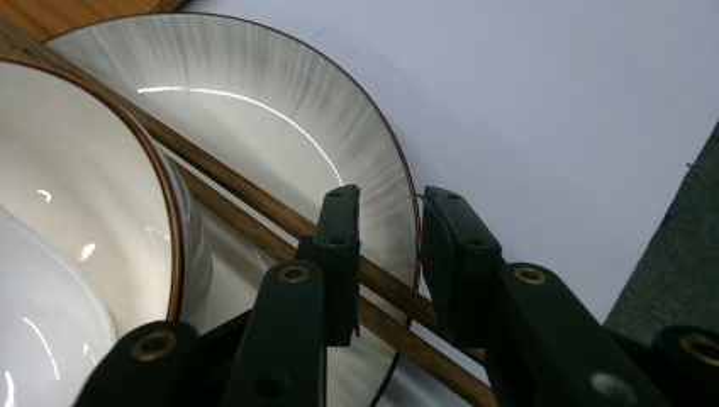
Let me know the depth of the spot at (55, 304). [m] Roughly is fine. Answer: The camera is 0.11 m from the spot at (55, 304).
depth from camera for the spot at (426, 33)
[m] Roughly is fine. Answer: That's 0.19 m.
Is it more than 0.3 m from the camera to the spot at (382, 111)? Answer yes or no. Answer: No.
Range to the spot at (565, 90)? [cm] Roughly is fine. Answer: Approximately 18 cm.
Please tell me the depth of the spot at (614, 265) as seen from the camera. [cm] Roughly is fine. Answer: I'd say 16 cm.
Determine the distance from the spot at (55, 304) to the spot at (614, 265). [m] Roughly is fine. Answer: My estimate is 0.21 m.
